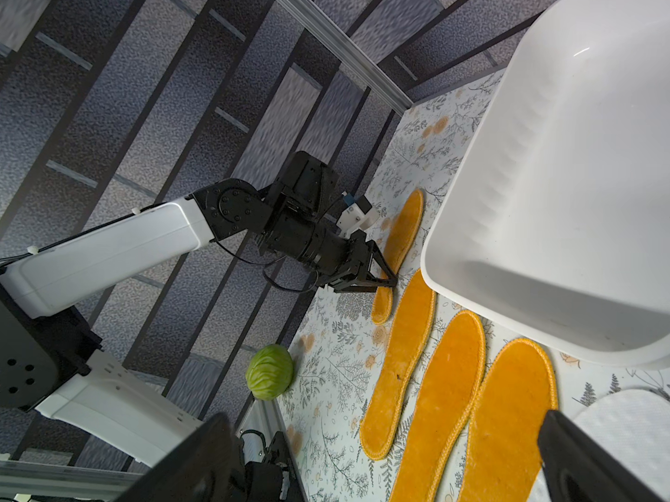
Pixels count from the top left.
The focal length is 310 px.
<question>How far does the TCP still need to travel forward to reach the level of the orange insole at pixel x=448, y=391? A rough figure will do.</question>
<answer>17 cm</answer>
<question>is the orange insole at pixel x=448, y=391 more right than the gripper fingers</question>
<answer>Yes</answer>
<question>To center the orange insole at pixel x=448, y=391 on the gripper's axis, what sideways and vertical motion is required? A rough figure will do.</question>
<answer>7 cm to the right, 18 cm down</answer>
